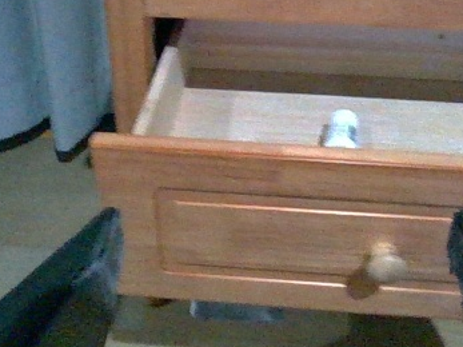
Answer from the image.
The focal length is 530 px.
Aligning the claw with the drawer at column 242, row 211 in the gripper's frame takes 0.003 m left and 0.161 m down.
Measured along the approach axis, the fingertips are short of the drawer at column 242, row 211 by 0.198 m.
